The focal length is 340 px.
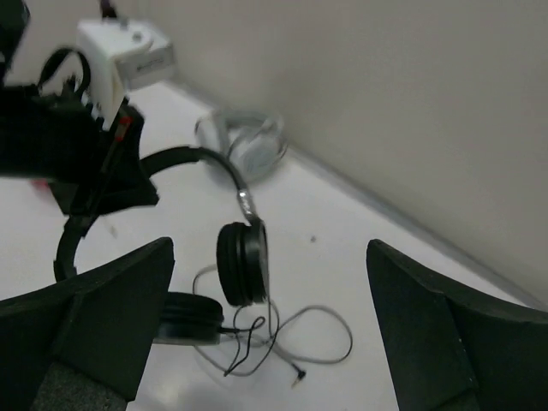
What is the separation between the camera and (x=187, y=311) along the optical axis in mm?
251

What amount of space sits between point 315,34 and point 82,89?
45.9cm

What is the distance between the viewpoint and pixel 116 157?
0.842ft

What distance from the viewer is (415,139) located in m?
0.594

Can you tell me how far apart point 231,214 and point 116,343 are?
1.695ft

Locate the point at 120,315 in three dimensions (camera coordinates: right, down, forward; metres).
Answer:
(-0.049, 0.034, 0.101)

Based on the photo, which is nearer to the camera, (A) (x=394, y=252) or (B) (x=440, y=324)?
(B) (x=440, y=324)

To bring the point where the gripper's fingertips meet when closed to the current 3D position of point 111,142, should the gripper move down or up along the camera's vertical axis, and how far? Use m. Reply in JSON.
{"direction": "up", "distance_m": 0.063}

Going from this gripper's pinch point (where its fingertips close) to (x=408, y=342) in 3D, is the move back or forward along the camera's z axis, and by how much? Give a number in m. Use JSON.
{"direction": "back", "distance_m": 0.049}

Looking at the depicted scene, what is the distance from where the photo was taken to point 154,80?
23.3 centimetres

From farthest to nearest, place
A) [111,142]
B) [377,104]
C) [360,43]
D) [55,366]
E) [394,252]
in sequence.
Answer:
[377,104], [360,43], [111,142], [394,252], [55,366]

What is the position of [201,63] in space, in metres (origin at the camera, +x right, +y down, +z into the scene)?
(-0.191, -0.334, 0.801)

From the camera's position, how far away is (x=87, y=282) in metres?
0.092

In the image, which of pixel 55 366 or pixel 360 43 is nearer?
pixel 55 366

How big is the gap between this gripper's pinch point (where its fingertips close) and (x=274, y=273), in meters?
0.418

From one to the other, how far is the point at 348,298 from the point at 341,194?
8.91 inches

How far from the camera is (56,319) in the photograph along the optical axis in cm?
7.3

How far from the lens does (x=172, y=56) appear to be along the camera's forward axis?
0.232 meters

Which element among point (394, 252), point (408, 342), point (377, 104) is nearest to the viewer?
point (408, 342)

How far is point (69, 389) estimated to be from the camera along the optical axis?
0.256 ft

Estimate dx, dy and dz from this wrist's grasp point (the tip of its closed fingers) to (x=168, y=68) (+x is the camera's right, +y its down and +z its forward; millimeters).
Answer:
(-74, -114, 85)

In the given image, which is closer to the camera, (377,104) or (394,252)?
(394,252)

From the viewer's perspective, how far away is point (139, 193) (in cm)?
31.7

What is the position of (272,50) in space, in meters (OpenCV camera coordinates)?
(-0.017, -0.302, 0.660)

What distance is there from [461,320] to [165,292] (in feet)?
0.364

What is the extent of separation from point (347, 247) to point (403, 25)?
373mm

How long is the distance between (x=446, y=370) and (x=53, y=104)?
26.9 cm
